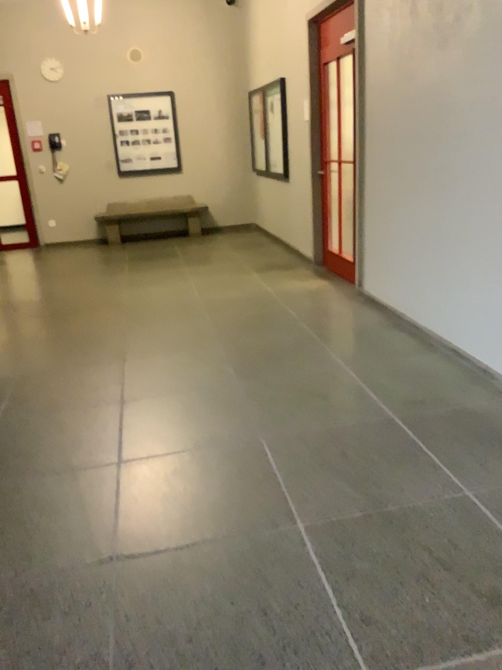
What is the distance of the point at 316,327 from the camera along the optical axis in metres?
4.25

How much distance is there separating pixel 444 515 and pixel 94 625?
1.29 metres

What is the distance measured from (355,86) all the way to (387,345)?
2204mm

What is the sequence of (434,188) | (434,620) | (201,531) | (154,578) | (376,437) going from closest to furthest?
(434,620) → (154,578) → (201,531) → (376,437) → (434,188)

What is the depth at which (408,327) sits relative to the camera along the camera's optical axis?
13.4 ft

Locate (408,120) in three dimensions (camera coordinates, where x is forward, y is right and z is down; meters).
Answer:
(3.74, 1.05, -1.38)

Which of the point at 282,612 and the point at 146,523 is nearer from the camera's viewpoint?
the point at 282,612

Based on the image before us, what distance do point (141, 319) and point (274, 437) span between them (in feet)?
7.51

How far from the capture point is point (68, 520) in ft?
7.39

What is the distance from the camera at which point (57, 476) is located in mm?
2559

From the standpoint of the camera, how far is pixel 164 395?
10.7ft

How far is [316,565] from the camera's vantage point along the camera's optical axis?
191 centimetres

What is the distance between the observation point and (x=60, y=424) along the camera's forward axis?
3.04 m

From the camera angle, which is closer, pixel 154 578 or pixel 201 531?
pixel 154 578

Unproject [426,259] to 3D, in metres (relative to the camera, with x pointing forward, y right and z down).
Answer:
(3.75, 1.18, -0.46)

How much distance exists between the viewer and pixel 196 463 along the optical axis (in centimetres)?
258

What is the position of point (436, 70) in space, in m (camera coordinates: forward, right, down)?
(3.34, 1.11, -1.53)

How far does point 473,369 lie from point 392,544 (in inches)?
63.4

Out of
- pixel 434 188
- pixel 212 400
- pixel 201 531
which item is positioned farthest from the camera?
pixel 434 188

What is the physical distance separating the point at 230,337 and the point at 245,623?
2560mm

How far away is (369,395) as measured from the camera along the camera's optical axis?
312cm

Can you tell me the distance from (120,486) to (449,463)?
4.69 feet

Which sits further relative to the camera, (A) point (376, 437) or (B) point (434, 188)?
(B) point (434, 188)
